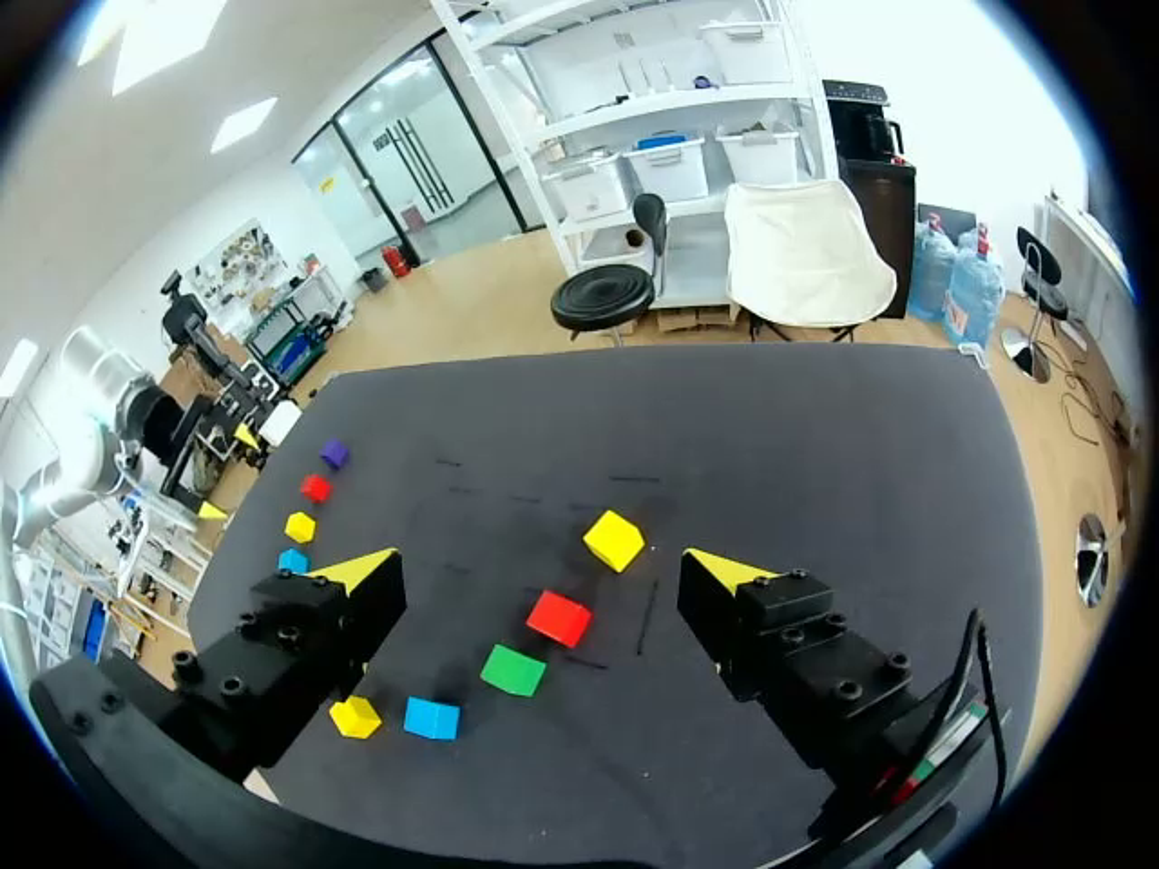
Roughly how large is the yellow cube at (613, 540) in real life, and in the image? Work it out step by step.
True size ≈ 3.5 cm
Opposite edges: (598, 558), (631, 522)
Size in pixels = sqrt((631 - 598)^2 + (558 - 522)^2) = 49 px
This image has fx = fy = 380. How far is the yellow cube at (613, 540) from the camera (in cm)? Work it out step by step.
Depth = focal length * true size / size in pixels = 380 * 3.5 / 49 = 27.1 cm
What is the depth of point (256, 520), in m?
0.533
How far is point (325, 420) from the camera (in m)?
0.656
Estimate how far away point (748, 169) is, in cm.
97.2
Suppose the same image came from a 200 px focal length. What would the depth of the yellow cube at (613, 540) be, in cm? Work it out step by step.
Depth = focal length * true size / size in pixels = 200 * 3.5 / 49 = 14.3 cm
